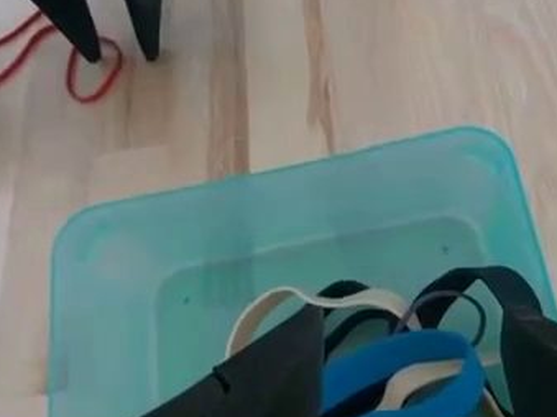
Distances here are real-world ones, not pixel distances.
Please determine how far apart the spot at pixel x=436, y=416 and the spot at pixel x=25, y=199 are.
25.7 centimeters
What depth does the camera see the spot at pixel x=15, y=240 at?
31.5 centimeters
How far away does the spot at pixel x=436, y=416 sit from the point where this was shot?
18.2 centimeters
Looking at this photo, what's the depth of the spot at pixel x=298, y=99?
30.5 centimeters
